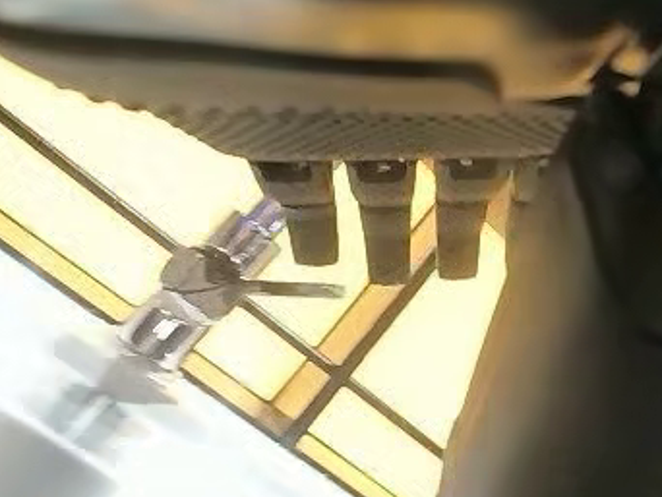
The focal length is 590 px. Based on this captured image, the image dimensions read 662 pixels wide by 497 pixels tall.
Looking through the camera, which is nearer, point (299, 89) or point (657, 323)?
point (657, 323)

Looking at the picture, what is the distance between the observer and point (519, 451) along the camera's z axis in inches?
2.28

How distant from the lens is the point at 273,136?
82 mm

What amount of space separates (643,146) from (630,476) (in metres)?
0.031

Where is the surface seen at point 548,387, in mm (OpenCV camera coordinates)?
(21, 13, 53)

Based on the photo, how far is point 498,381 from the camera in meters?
0.060

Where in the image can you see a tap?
(204, 285)

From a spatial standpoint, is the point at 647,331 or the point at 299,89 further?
the point at 299,89

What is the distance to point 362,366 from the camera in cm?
48.0

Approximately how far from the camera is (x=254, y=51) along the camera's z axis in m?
0.058

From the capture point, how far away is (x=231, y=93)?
6.8 cm

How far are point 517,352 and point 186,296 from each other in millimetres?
273

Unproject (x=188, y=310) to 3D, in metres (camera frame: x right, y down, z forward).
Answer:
(-0.071, 0.033, 0.321)

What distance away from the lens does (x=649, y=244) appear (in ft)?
0.145

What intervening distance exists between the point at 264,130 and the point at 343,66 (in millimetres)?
24

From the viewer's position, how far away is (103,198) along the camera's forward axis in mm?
555
